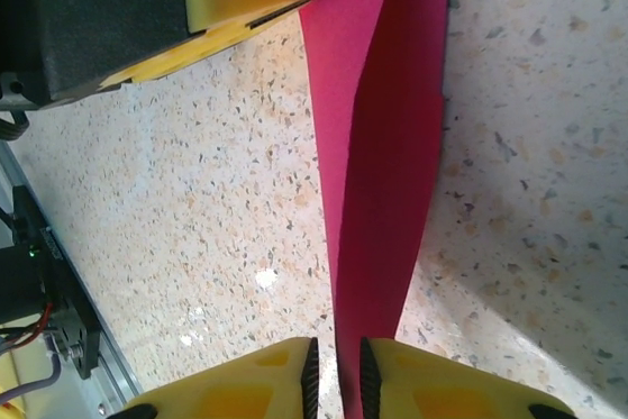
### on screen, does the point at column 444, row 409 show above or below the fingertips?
below

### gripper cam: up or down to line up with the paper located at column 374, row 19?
up

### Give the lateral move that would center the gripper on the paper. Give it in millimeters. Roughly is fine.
right 8 mm

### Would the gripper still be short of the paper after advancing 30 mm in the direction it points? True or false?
true

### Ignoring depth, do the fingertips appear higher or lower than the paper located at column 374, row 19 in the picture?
lower

